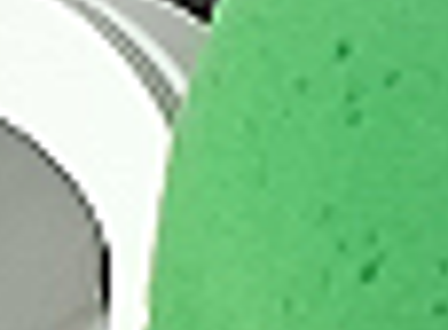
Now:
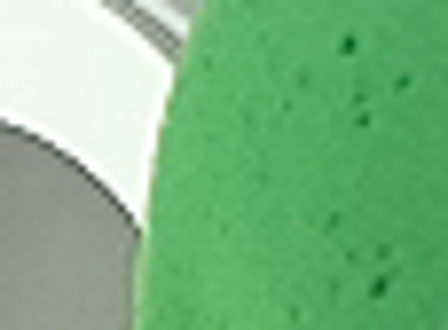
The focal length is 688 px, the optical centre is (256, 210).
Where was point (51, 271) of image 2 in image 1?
[8, 255]
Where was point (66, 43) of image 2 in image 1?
[55, 53]
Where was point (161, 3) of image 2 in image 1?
[143, 33]
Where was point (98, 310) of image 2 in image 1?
[46, 298]
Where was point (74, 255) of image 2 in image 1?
[32, 243]
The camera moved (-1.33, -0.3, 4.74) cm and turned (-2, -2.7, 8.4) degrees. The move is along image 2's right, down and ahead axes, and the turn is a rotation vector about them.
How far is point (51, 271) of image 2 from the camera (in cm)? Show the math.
Same point in image 1: (8, 255)
Lens distortion: small
With the camera's turn undone = (8, 255) rotated by (2, 2.7, -8.4) degrees = (52, 263)
Shift in y = 263 − 271 = -8 px, too small to triangulate
Depth ≈ 57.4 cm
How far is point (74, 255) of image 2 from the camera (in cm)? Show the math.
Same point in image 1: (32, 243)
Lens distortion: small
With the camera's turn undone = (32, 243) rotated by (2, 2.7, -8.4) degrees = (73, 248)
Shift in y = 248 − 255 = -7 px, too small to triangulate
Depth ≈ 58.1 cm
